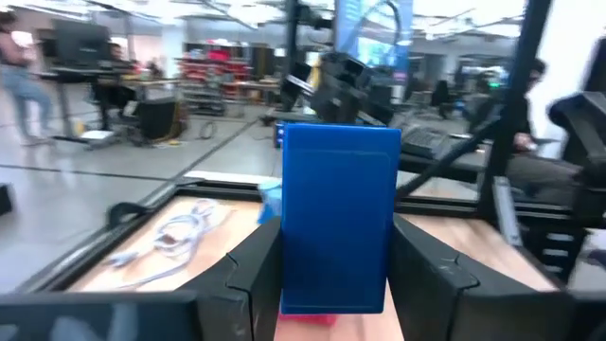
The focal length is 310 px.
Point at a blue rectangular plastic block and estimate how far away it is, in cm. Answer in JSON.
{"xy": [342, 157], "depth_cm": 9.0}
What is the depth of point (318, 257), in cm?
9.3
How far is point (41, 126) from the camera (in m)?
3.592
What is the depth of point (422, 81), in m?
4.589
